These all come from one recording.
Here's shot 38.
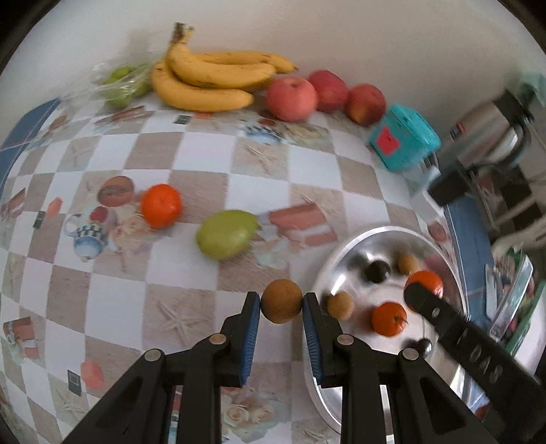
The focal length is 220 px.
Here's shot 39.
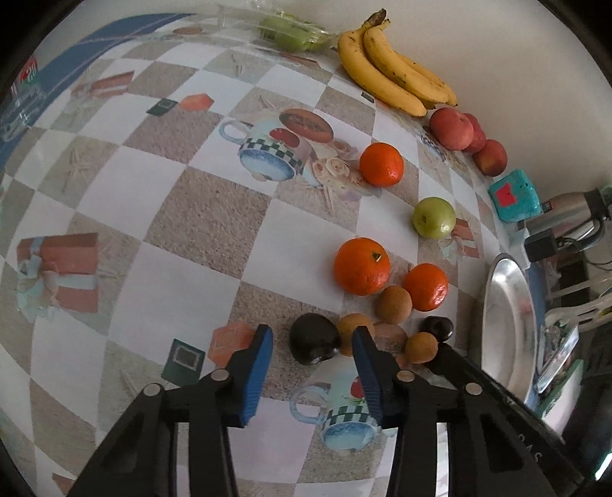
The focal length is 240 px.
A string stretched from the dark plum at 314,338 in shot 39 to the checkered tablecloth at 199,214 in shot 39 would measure 10.2 cm.
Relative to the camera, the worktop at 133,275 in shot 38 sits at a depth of 16.6 cm.
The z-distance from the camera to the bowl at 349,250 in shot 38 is 18.8 cm.
